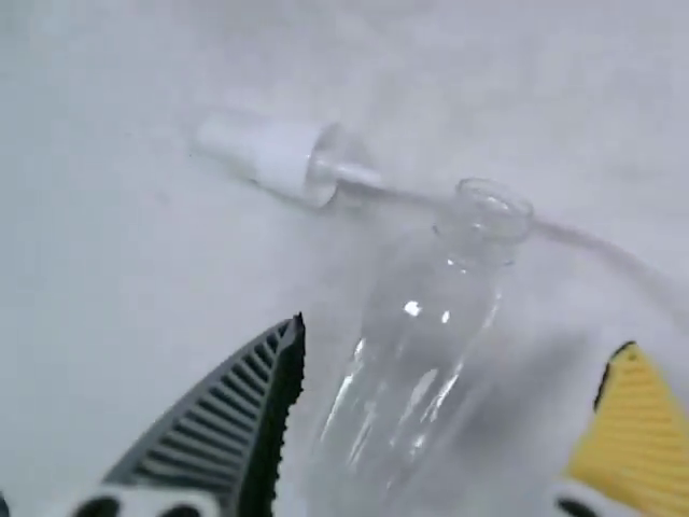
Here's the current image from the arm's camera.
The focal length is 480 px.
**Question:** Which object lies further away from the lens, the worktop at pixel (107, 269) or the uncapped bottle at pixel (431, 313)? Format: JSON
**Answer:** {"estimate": "worktop"}

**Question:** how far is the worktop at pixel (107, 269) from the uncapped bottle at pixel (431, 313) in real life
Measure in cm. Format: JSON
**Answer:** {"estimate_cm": 16.3}

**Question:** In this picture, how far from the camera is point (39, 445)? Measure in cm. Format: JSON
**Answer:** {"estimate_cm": 35.4}

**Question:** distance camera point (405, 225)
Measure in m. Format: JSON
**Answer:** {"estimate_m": 0.148}

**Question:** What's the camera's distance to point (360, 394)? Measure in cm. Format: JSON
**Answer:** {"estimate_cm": 18.7}

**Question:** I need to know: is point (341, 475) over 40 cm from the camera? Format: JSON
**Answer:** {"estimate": false}

